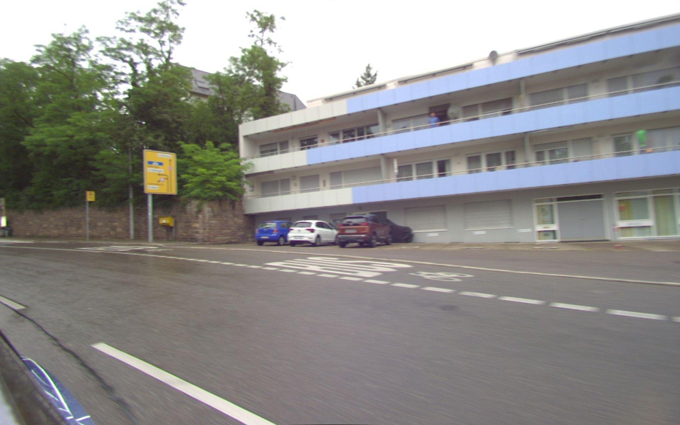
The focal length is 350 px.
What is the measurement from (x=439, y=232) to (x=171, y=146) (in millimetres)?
18351

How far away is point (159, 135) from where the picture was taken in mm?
22621

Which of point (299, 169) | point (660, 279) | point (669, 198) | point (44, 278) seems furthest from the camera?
point (299, 169)

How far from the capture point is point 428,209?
2138cm

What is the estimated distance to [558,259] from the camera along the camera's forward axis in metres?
9.97

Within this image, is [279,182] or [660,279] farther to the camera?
[279,182]

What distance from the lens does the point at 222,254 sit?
562 inches

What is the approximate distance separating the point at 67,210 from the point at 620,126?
120 feet

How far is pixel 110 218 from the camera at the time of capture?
2544cm

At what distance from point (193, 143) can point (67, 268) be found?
54.5 ft

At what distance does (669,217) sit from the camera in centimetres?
1668

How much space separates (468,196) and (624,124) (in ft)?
26.0

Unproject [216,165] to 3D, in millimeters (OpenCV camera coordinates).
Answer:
(-8191, -3078, 24425)

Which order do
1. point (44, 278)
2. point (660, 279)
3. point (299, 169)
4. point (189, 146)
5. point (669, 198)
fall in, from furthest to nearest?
point (299, 169) > point (189, 146) > point (669, 198) > point (44, 278) > point (660, 279)

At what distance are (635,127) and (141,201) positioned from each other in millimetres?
29371

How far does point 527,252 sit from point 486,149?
953cm

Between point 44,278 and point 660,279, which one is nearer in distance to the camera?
point 660,279

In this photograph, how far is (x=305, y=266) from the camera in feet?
32.7

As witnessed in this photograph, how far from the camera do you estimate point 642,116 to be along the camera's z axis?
16768 millimetres

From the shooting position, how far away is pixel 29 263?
12.0 meters

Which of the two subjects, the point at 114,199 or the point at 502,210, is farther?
the point at 114,199

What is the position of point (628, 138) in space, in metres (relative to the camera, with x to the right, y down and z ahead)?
(14.50, -3.49, 17.44)

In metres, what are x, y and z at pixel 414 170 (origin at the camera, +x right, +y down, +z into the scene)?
(4.96, -2.43, 21.84)
